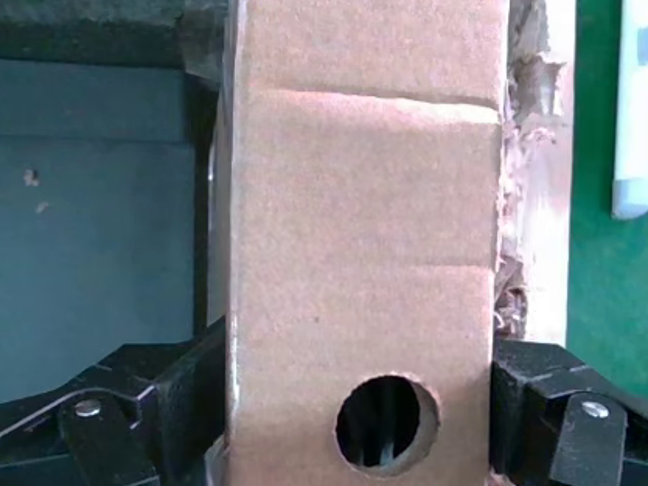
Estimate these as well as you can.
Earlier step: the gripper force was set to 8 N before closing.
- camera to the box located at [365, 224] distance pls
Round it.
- From the viewpoint of this photo, the box located at [365, 224] is 13 cm away.
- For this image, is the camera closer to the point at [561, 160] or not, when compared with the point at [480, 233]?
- nope
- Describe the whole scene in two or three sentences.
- A brown cardboard box with a round hole and some creases sits between two black gripper fingers. To the left is a dark grey, tray-like area with a few small specks on it. To the right, past a torn-looking strip, is a green surface with part of a white object on it.
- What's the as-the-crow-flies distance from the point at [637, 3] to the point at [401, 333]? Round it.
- The 3D distance between the point at [637, 3] and the point at [401, 333] comes to 117 cm.
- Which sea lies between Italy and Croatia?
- The Adriatic Sea
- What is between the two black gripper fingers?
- A brown cardboard box
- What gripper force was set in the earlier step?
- 8 N
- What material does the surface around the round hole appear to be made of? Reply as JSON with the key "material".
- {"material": "cardboard"}
